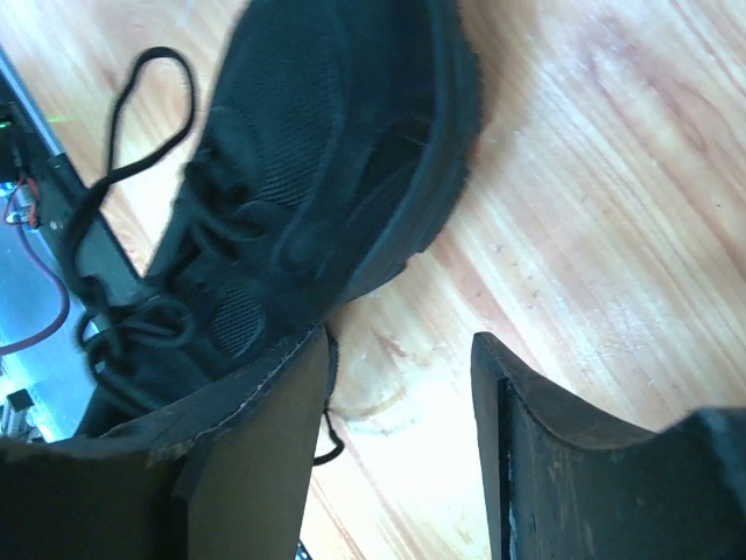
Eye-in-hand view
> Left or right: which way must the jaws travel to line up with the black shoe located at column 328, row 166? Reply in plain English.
Easy: left.
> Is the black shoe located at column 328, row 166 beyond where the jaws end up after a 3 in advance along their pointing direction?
no
